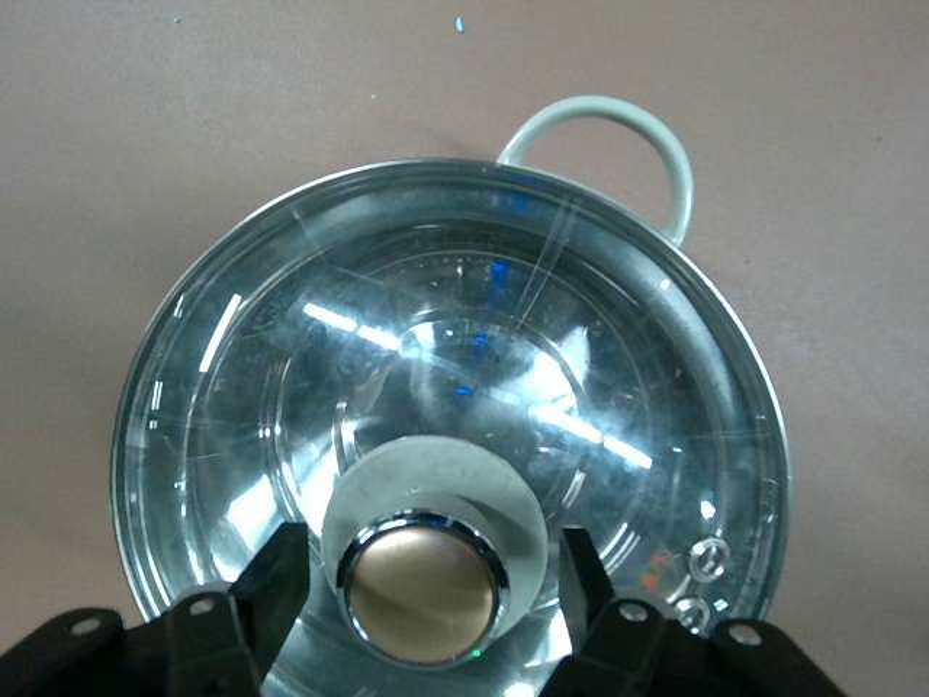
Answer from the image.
Question: Tell me how wide the metallic knob at 423,583 is. Give it in m.
Answer: ~0.059 m.

Question: Estimate the distance from the camera to the lid at 437,334. Give it in m.
Answer: ~0.246 m.

Question: how far away is the metallic knob at 423,583 from the camera in this shot
Give it in m.
Answer: ~0.142 m.

